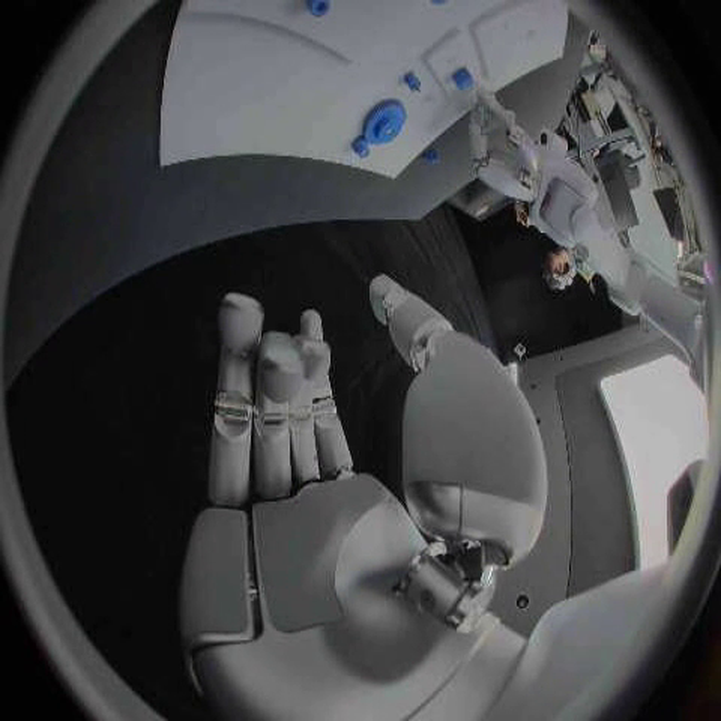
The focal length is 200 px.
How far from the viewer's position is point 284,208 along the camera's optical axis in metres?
0.277

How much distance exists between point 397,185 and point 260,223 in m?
0.321

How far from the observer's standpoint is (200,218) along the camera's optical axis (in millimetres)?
180

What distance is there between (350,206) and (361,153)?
0.191m

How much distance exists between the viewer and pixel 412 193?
1.596ft

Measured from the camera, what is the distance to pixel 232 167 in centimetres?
15.2

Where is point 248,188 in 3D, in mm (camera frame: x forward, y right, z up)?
(194, -130, 168)

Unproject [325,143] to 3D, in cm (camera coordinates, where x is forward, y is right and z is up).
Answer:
(19.3, -3.7, 21.4)

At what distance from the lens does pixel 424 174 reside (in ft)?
1.336

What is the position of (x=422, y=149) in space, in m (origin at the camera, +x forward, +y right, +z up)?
(0.287, 0.126, 0.314)

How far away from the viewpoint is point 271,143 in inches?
6.06

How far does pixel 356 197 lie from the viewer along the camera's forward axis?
374mm

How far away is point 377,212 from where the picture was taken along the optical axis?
508mm

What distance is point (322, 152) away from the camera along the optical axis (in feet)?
0.673
